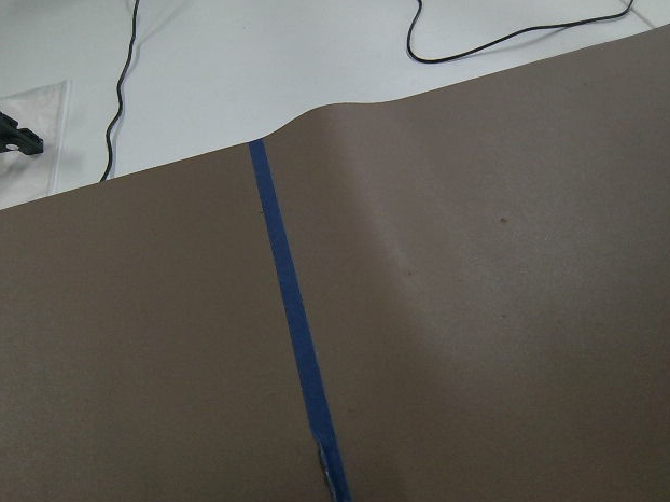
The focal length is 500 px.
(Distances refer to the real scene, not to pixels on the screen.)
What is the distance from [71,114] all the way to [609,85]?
526mm

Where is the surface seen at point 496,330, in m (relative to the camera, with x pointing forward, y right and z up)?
(0.238, 0.077, -0.038)

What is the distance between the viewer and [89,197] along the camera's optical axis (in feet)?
1.08

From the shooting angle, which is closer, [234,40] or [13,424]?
[13,424]

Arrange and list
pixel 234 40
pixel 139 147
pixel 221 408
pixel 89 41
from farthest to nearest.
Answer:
pixel 89 41 → pixel 234 40 → pixel 139 147 → pixel 221 408

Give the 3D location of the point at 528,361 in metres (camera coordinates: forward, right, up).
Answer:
(0.228, 0.088, -0.050)

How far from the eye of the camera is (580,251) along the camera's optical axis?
0.26 meters

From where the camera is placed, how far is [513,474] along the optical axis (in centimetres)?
20.3

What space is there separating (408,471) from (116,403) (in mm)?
143

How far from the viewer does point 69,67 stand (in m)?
0.61

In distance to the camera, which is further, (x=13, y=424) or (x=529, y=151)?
(x=529, y=151)

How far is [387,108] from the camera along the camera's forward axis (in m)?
0.34

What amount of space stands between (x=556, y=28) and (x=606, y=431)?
0.47 metres

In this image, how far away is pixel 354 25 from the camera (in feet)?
1.91

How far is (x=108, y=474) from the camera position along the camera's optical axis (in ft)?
0.74

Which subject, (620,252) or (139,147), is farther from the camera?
(139,147)

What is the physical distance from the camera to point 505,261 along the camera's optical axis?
259 millimetres

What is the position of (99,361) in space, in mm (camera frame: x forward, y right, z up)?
(260, -122, -57)

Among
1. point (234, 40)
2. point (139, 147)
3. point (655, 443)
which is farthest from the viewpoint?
point (234, 40)

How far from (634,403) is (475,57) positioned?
0.41m

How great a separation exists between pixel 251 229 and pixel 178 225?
0.05 metres

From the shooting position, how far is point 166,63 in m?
0.59

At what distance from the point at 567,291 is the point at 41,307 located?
283 mm
